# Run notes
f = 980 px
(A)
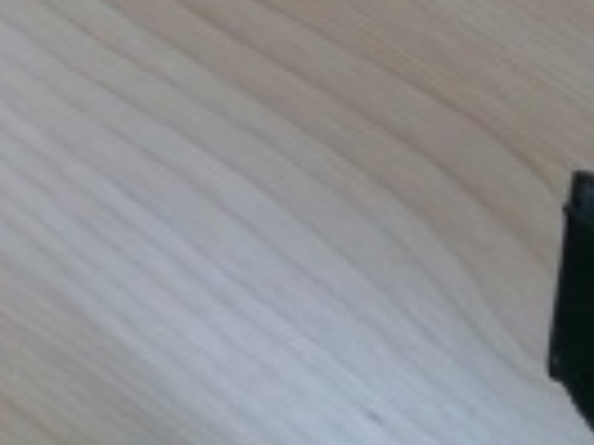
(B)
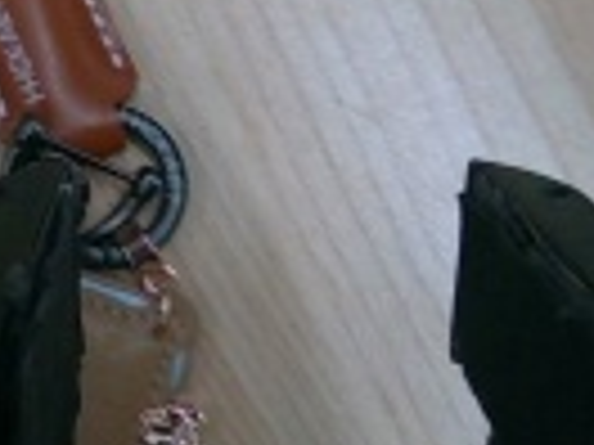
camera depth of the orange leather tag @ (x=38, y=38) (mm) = 154
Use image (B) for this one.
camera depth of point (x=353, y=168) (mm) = 171
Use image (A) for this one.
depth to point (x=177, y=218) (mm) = 202
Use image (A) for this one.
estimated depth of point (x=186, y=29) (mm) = 221
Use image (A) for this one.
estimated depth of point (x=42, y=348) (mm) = 189
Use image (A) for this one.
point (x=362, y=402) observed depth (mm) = 189
